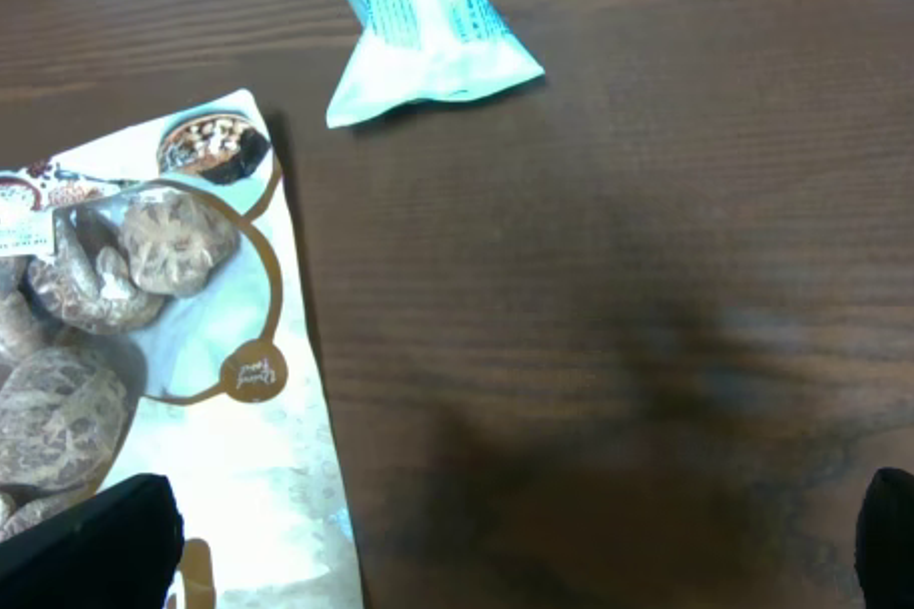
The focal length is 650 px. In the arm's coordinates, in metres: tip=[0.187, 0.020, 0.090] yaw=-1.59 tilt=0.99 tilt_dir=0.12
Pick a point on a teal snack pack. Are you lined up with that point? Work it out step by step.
Teal snack pack: pixel (443, 53)
Going straight down, the gripper lands at: (556, 581)
Error right in the picture ≈ -0.033 m
Error up in the picture ≈ 0.187 m
Picture right, in the arm's axes = (cos(yaw), sin(yaw)) = (cos(-1.59), sin(-1.59)) = (-0.019, -1.000)
Picture up, in the arm's axes = (-sin(yaw), cos(yaw)) = (1.000, -0.019)
Move = error right * picture right + error up * picture up = -0.033 * (-0.019, -1.000) + 0.187 * (1.000, -0.019) = (0.188, 0.029) m
Goal = tip + move = (0.187, 0.020) + (0.188, 0.029) = (0.375, 0.049) m
Length of the move = sqrt(0.188^2 + 0.029^2) = 0.190 m
Lined up (within 0.02 m)? 0.190 >= 0.02, so no
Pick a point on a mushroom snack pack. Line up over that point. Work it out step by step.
Mushroom snack pack: pixel (91, 269)
Going straight down, the gripper lands at: (556, 581)
Error right in the picture ≈ -0.154 m
Error up in the picture ≈ 0.097 m
Picture right, in the arm's axes = (cos(yaw), sin(yaw)) = (cos(-1.59), sin(-1.59)) = (-0.019, -1.000)
Picture up, in the arm's axes = (-sin(yaw), cos(yaw)) = (1.000, -0.019)
Move = error right * picture right + error up * picture up = -0.154 * (-0.019, -1.000) + 0.097 * (1.000, -0.019) = (0.100, 0.152) m
Goal = tip + move = (0.187, 0.020) + (0.100, 0.152) = (0.287, 0.172) m
Length of the move = sqrt(0.100^2 + 0.152^2) = 0.182 m
Lined up to begin with (within 0.02 m)? 0.182 >= 0.02, so no
